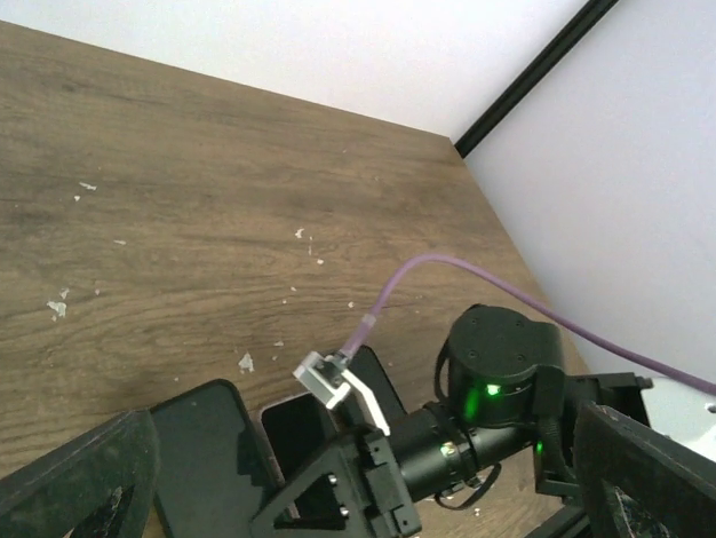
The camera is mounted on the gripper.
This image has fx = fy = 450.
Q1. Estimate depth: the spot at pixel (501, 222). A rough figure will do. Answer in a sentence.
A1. From the lens, the spot at pixel (501, 222) is about 90 centimeters away.

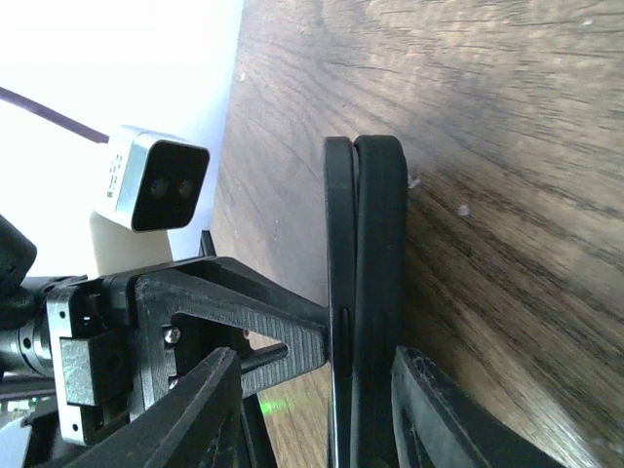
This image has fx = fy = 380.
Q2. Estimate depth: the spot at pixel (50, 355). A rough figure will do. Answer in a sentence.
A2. From the lens, the spot at pixel (50, 355) is about 18 centimeters away.

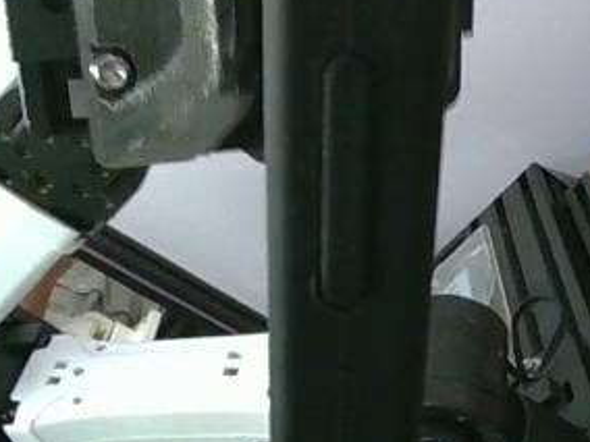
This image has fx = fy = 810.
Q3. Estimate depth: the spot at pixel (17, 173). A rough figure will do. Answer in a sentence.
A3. From the lens, the spot at pixel (17, 173) is about 31 centimeters away.

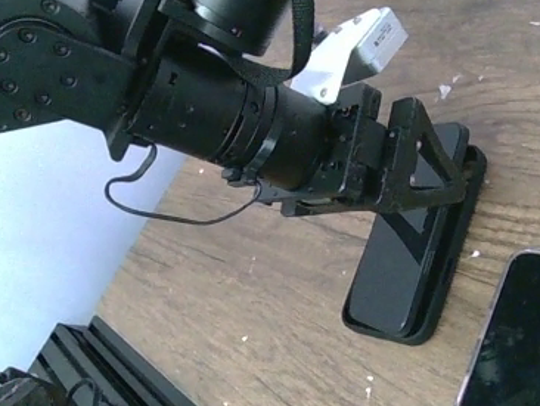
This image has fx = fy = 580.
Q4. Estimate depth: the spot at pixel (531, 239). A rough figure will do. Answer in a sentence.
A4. From the lens, the spot at pixel (531, 239) is about 35 centimeters away.

